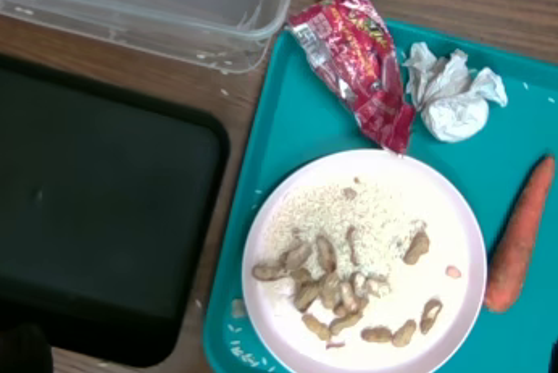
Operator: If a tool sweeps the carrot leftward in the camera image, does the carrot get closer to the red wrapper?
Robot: yes
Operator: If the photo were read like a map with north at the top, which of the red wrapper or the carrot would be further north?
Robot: the red wrapper
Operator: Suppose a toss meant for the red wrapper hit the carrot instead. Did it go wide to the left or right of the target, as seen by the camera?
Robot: right
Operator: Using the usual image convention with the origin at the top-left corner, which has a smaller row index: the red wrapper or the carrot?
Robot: the red wrapper
